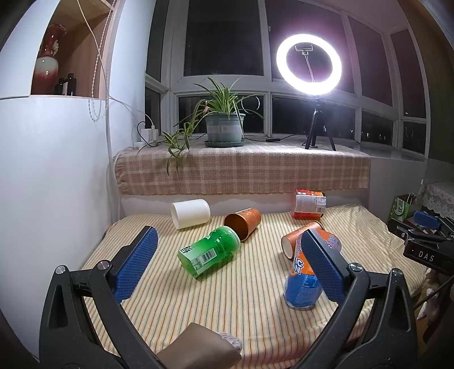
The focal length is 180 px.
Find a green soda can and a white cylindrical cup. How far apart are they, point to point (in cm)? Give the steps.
Green soda can: pixel (221, 243), depth ≈ 31.5 cm
White cylindrical cup: pixel (189, 213), depth ≈ 43.8 cm
Difference in the image plane ≈ 9.2 cm
Depth difference = 43.8 − 31.5 = 12.3 cm
Straight-line distance = √(difference in the image plane² + depth difference²) = √(9.2² + 12.3²) = 15.4 cm
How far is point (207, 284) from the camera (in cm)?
27.3
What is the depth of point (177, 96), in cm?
111.8
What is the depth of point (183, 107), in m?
1.168
